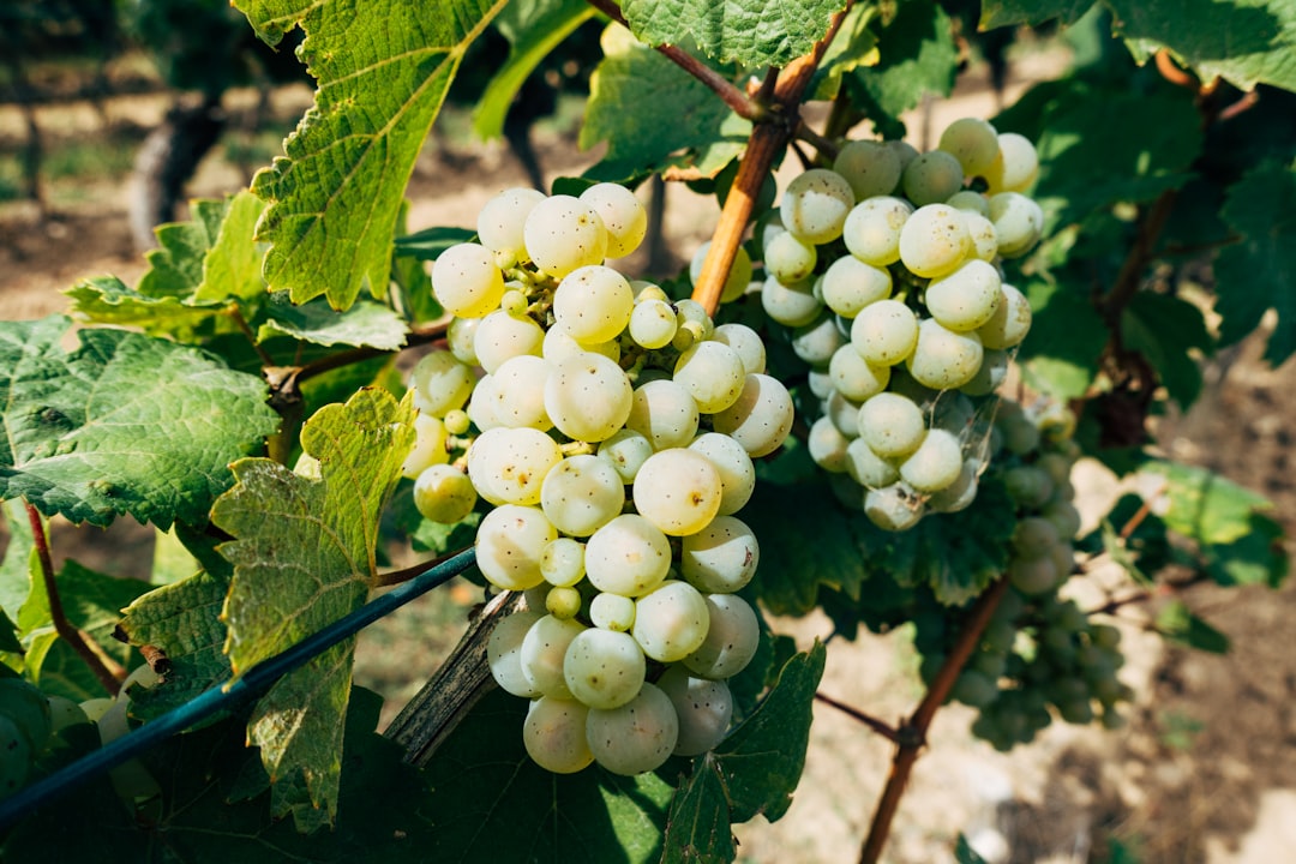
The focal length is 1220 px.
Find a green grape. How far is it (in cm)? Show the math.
Location: (634, 733)
Edges: (594, 754), (675, 712)
Apparent span = √((675 - 594)² + (754 - 712)²) = 91 px
Physical span ≈ 1.6 cm
Depth = focal length · physical span / apparent span = 1220 · 1.6 / 91 = 21.5 cm
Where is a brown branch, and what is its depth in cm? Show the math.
Location: (60, 618)
Edges: (23, 502), (112, 694)
Apparent span = √((112 - 23)² + (694 - 502)²) = 212 px
Physical span ≈ 4.5 cm
Depth = focal length · physical span / apparent span = 1220 · 4.5 / 212 = 25.9 cm
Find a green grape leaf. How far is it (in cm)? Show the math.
Location: (309, 580)
Edges: (277, 813), (336, 405)
Apparent span = √((336 - 277)² + (813 - 405)²) = 412 px
Physical span ≈ 7.3 cm
Depth = focal length · physical span / apparent span = 1220 · 7.3 / 412 = 21.6 cm
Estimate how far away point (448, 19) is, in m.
0.255
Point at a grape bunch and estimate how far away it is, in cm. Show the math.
Location: (597, 474)
Edges: (539, 195), (653, 765)
Apparent span = √((653 - 539)² + (765 - 195)²) = 581 px
Physical span ≈ 10.7 cm
Depth = focal length · physical span / apparent span = 1220 · 10.7 / 581 = 22.5 cm
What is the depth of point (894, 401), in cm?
27.2
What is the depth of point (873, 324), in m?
0.263
